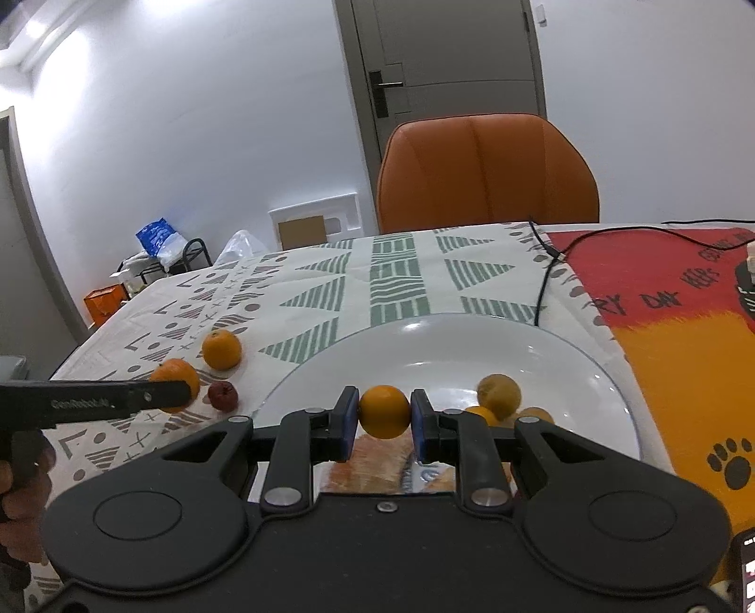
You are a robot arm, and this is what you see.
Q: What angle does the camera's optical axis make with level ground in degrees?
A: 32
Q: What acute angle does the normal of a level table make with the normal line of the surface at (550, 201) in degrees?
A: 73
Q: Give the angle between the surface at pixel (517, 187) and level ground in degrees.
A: 74
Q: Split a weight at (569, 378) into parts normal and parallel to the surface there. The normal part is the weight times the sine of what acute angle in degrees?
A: 52
